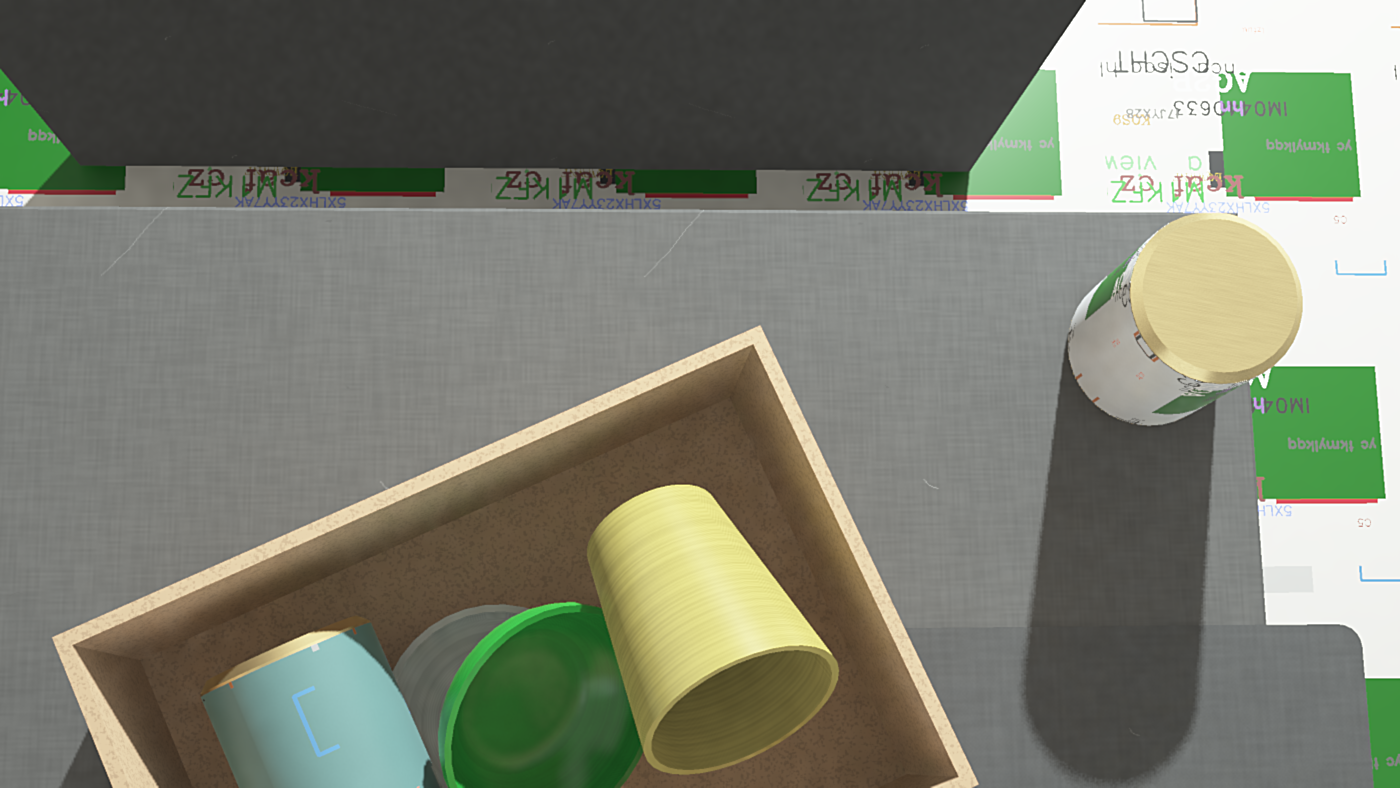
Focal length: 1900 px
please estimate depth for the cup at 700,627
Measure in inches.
28
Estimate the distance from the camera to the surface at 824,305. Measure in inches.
35
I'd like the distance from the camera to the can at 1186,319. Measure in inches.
31
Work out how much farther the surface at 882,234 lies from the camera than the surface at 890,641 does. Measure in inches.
6
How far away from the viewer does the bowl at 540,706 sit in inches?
32
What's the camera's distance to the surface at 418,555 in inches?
34
